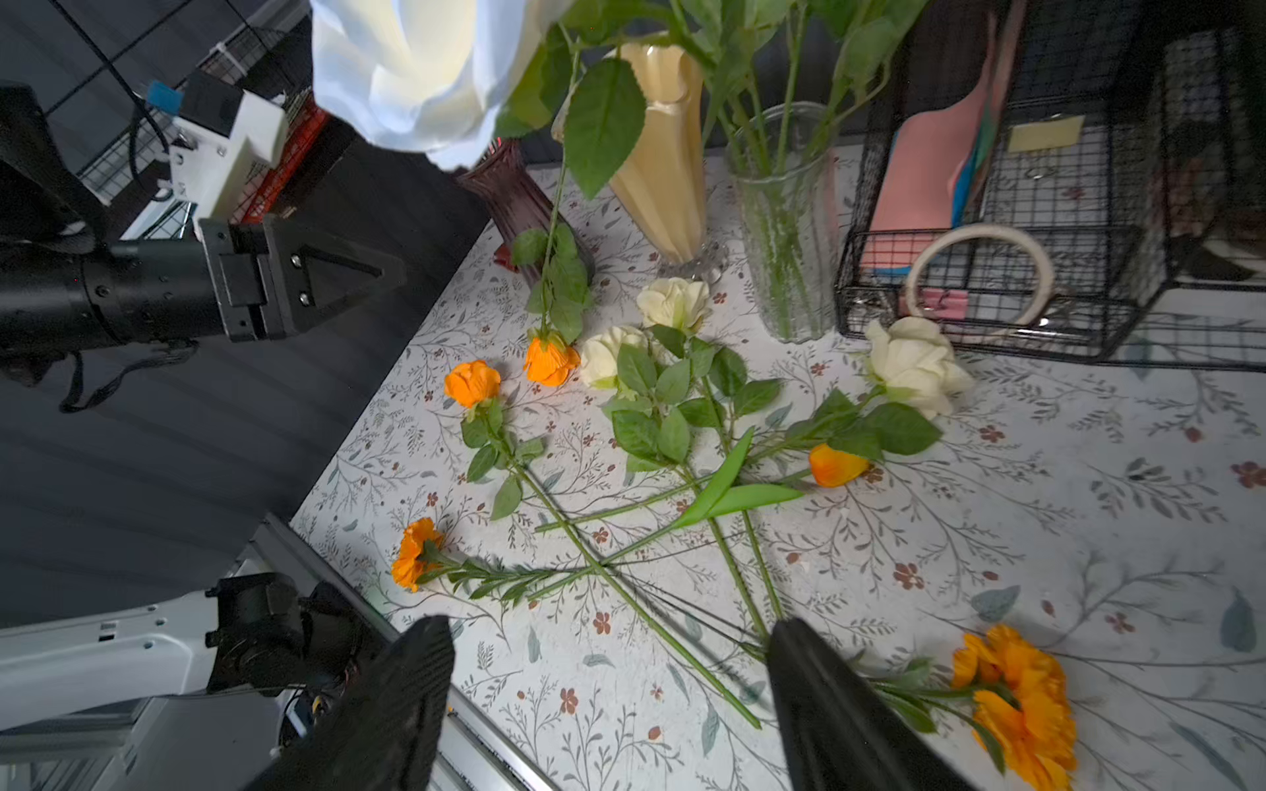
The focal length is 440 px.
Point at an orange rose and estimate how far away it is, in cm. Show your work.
Location: (472, 383)
Edges: (448, 394), (496, 371)
Size in pixels = sqrt((496 - 448)**2 + (394 - 371)**2) = 53 px
Physical size ~ 6.6 cm
Depth = focal length * physical size / size in pixels = 440 * 6.6 / 53 = 54.8 cm
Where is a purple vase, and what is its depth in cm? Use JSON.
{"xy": [498, 179], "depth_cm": 48.2}
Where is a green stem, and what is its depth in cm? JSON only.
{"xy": [525, 476], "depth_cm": 50.5}
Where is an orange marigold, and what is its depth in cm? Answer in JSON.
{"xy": [406, 569], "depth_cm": 46.8}
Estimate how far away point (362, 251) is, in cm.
28.4
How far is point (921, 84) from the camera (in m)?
0.495
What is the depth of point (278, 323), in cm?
25.6
